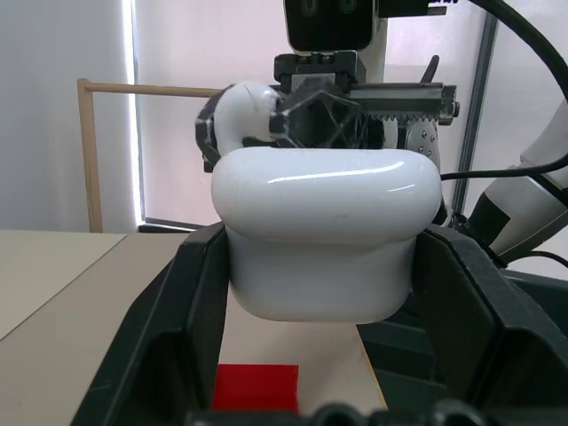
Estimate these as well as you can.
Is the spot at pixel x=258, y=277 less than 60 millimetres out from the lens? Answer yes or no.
No.
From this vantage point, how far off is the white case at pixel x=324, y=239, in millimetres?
It's roughly 82 millimetres from the lens.
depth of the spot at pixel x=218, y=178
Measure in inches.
3.2 inches, roughly.
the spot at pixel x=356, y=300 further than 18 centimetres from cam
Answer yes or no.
No.
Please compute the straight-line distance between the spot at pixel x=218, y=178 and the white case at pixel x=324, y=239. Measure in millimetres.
About 29 millimetres apart.
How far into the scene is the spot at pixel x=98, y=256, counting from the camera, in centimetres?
It's 63.4 centimetres away.
